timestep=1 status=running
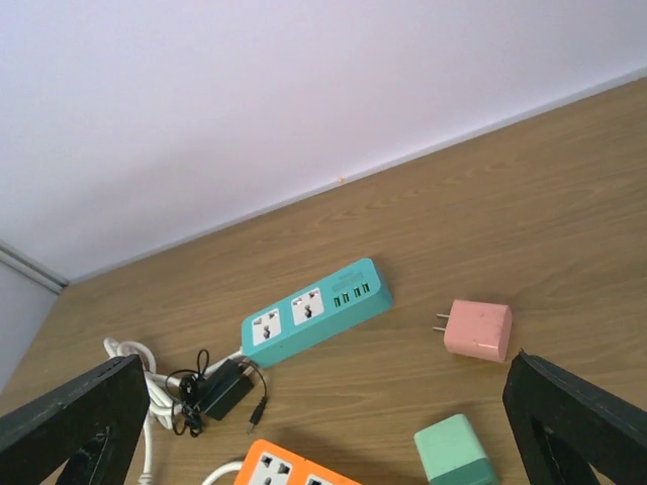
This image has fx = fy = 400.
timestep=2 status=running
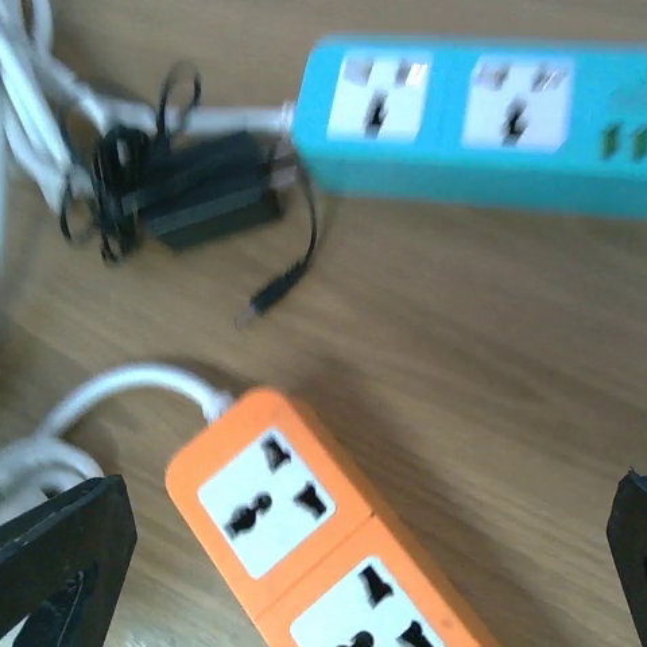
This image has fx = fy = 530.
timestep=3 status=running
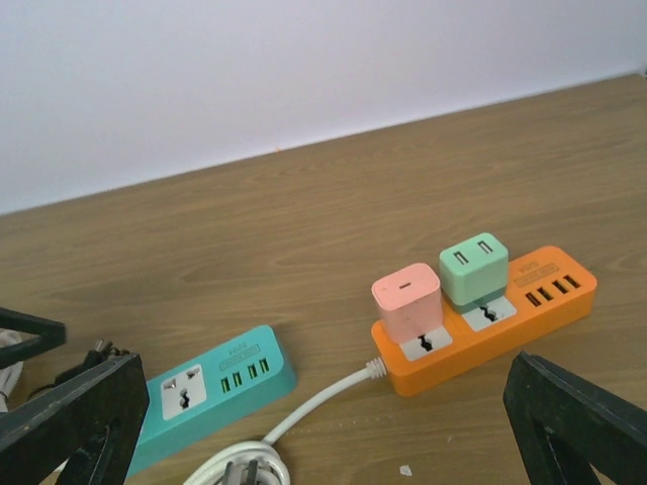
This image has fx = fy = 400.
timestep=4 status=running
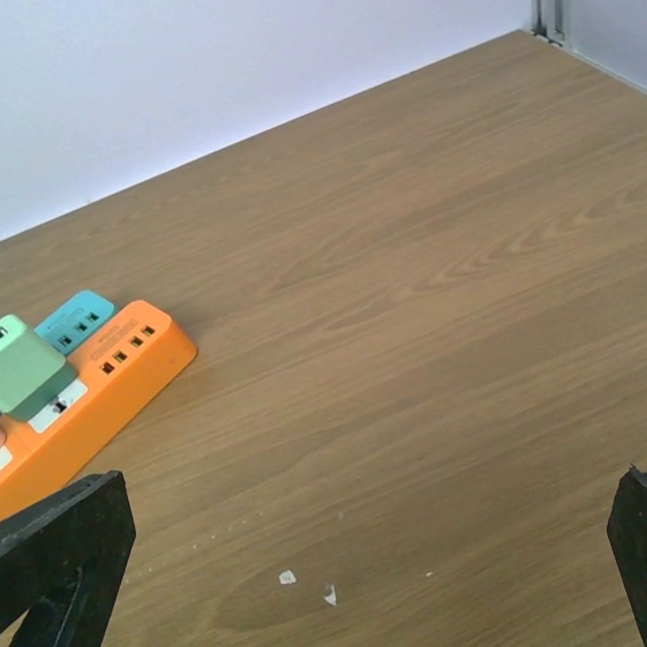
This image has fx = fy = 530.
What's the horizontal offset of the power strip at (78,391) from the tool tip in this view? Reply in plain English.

Just about 16.6 centimetres left.

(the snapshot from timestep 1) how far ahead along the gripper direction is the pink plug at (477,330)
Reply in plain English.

17.2 centimetres.

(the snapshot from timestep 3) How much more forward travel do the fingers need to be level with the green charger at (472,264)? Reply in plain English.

Estimated 14.9 centimetres.

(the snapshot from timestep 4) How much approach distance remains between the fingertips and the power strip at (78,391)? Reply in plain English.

17.8 centimetres from the fingertips.

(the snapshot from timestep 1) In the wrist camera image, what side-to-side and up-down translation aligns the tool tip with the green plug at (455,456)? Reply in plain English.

Roughly 8.5 centimetres right and 16.7 centimetres down.

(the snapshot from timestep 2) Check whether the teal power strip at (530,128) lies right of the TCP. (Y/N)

Y.

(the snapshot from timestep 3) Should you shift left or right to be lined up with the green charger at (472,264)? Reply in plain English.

Right, judging by the image.

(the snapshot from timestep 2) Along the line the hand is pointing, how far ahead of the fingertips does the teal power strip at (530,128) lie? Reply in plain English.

The teal power strip at (530,128) is 12.0 centimetres ahead.

